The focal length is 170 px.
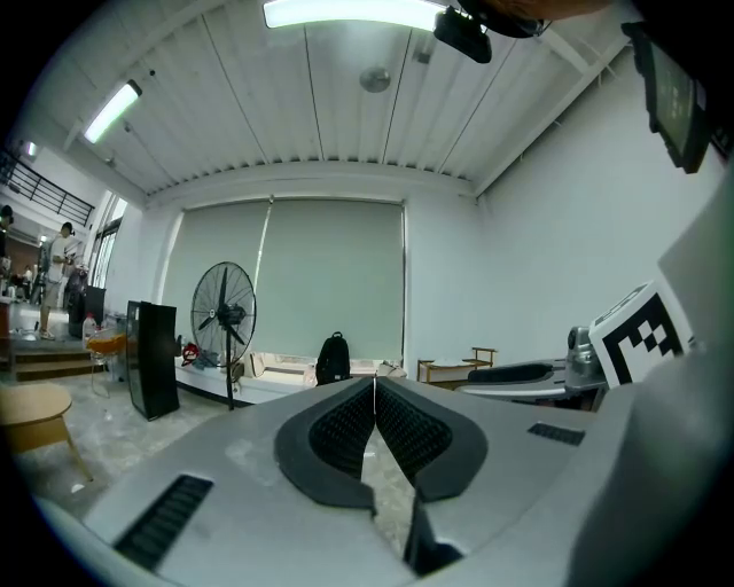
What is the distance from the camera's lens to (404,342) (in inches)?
69.94

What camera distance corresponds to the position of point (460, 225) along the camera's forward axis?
6.081ft

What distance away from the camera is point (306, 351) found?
1.668 meters

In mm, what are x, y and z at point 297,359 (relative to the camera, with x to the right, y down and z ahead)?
(-838, 783, 1865)

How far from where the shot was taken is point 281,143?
1.371 metres

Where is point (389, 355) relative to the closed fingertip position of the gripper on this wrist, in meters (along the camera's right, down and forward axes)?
(0.204, 0.613, 1.639)

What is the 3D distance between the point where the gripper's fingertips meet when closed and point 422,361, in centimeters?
155.5

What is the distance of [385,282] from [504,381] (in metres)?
1.702

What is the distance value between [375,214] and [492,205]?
1459mm

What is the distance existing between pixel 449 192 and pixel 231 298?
8.309ft

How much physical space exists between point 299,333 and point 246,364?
0.630m

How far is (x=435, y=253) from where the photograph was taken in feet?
5.763

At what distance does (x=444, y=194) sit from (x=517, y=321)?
1692mm

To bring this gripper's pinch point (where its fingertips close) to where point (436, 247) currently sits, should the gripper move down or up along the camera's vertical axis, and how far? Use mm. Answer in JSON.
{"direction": "up", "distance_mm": 552}

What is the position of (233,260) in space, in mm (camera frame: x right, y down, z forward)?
(-1598, -378, 1710)

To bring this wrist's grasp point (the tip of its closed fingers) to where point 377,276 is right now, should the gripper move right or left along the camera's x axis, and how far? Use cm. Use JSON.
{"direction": "right", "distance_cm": 8.6}

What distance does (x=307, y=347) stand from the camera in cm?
167.4

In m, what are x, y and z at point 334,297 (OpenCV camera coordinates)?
(-0.363, 0.049, 1.772)

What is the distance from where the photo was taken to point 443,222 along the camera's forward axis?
1.830 meters

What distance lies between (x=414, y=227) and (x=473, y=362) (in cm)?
148.4

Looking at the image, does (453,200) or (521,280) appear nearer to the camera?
(521,280)

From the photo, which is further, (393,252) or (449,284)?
(393,252)

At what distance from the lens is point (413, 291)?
5.481 feet

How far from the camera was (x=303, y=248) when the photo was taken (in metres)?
1.813

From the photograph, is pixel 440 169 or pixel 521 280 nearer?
pixel 521 280
